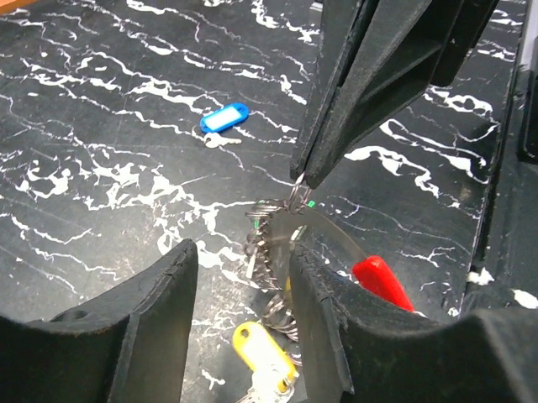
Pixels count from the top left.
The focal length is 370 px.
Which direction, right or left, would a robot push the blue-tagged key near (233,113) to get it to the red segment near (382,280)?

right

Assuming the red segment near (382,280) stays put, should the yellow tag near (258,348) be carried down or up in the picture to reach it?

up

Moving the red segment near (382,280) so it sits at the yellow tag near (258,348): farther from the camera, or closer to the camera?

farther

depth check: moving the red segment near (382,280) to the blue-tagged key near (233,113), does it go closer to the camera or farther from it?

farther

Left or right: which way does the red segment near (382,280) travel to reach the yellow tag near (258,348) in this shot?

left

